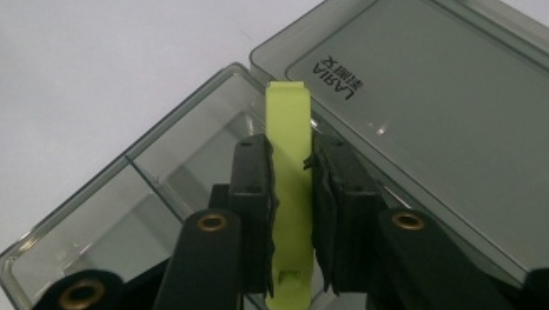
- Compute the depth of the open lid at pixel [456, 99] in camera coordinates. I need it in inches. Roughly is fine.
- That's 8 in.
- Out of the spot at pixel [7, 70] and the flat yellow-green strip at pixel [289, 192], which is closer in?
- The flat yellow-green strip at pixel [289, 192], by the look of it.
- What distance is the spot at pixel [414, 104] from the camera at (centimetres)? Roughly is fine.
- Roughly 19 cm from the viewpoint.
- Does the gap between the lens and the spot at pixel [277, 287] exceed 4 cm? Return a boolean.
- true
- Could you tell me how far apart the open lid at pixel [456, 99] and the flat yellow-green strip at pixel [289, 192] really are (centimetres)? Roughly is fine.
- My estimate is 14 cm.
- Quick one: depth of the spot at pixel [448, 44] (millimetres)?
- The spot at pixel [448, 44] sits about 205 mm away.
